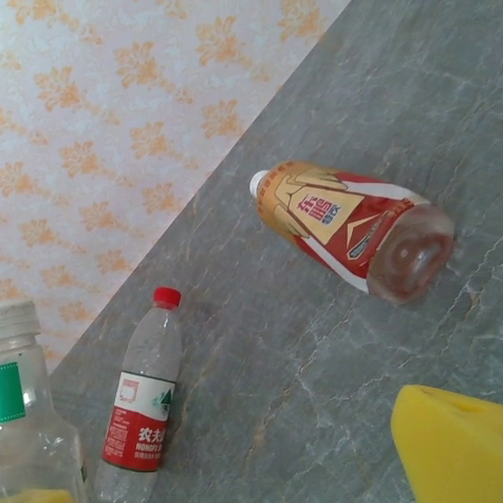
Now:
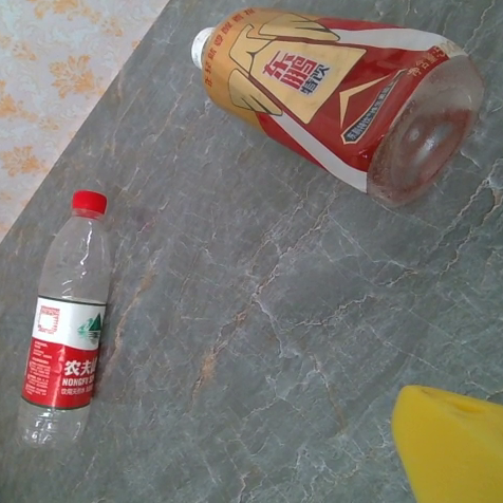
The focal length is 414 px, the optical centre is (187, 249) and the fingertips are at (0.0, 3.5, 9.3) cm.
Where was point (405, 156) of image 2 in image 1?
[398, 268]
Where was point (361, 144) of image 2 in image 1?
[360, 259]
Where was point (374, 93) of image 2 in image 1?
[369, 226]
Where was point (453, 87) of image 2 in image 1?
[427, 221]
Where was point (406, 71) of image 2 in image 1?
[388, 212]
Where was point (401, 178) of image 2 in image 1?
[399, 283]
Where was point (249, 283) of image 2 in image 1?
[293, 365]
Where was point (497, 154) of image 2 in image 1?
[471, 268]
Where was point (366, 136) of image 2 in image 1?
[363, 255]
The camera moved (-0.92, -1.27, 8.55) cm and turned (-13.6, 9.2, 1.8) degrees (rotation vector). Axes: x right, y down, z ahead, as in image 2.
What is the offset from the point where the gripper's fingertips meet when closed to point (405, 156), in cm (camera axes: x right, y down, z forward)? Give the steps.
Match in image 1: (398, 268)
Lens distortion: small
Corrected for the turn = (398, 268) rotated by (13.6, -9.2, -1.8) degrees = (322, 165)
Shift in x = 322 - 405 = -83 px
Pixels from centre = 322 - 187 = 135 px
Depth = (focal length · move right - pixels from centre · move ahead) / shift = (414 · (-0.92) - 135 · 8.55) / (-83) = (-380.88 - 1154.25) / (-83) = -1535.13 / (-83) = 18.5 cm
Right of the camera = (x - centre x) · depth / focal length = (405 - 187) · 18.5 / 414 = 9.7 cm
Down from the camera = (y - centre y) · depth / focal length = (156 - 249) · 18.5 / 414 = -4.2 cm
Offset = (right, down, depth) - fingertips = (9.7, -4.2, 18.5) - (0.0, 3.5, 9.3) = (9.7, -7.7, 9.2) cm
Between the fingers? no
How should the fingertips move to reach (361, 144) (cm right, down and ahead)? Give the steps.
Match in image 1: (360, 259)
Lens distortion: small
Corrected for the turn = (360, 259) rotated by (13.6, -9.2, -1.8) degrees = (288, 157)
Shift in x = 288 - 361 = -73 px
Pixels from centre = 288 - 187 = 101 px
Depth = (focal length · move right - pixels from centre · move ahead) / shift = (414 · (-0.92) - 101 · 8.55) / (-73) = (-380.88 - 863.55) / (-73) = -1244.43 / (-73) = 17.0 cm
Right of the camera = (x - centre x) · depth / focal length = (361 - 187) · 17.0 / 414 = 7.1 cm
Down from the camera = (y - centre y) · depth / focal length = (144 - 249) · 17.0 / 414 = -4.3 cm
Offset = (right, down, depth) - fingertips = (7.1, -4.3, 17.0) - (0.0, 3.5, 9.3) = (7.1, -7.8, 7.7) cm
Between the fingers? no
